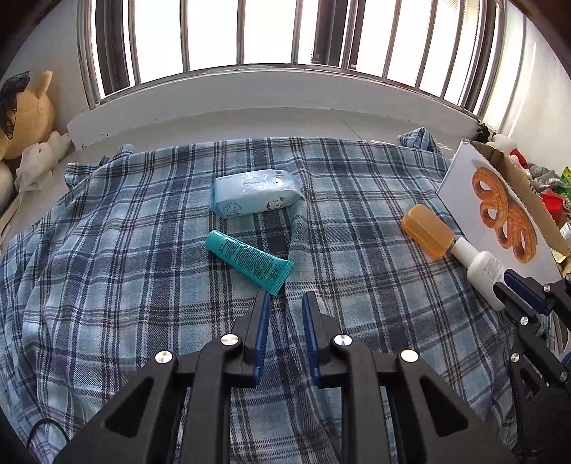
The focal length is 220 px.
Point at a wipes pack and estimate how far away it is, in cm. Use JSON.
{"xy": [250, 192], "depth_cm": 19.2}
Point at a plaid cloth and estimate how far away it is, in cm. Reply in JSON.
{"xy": [114, 281], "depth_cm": 15.0}
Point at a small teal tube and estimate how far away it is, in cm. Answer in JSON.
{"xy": [266, 270], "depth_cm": 16.0}
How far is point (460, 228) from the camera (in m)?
0.21
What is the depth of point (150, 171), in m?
0.24
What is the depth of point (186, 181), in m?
0.23
